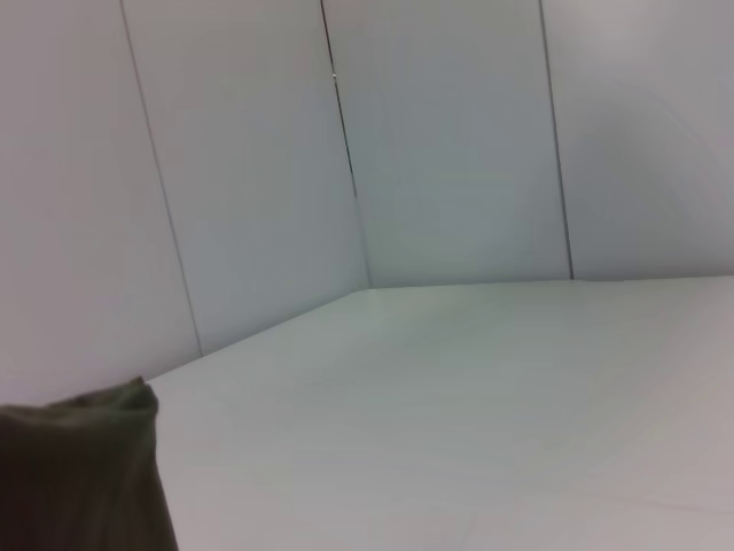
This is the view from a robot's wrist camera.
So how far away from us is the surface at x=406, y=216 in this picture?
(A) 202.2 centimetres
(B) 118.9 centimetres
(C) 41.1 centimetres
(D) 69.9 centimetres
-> B
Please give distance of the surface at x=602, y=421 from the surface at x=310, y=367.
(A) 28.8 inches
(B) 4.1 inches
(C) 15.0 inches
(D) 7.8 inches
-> C
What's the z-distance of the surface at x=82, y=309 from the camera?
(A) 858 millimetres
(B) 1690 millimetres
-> A
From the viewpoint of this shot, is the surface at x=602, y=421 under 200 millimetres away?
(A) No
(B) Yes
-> A
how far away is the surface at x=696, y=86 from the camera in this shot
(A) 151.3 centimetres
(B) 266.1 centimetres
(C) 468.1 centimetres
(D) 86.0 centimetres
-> D
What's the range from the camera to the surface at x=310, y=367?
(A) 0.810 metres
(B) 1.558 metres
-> A
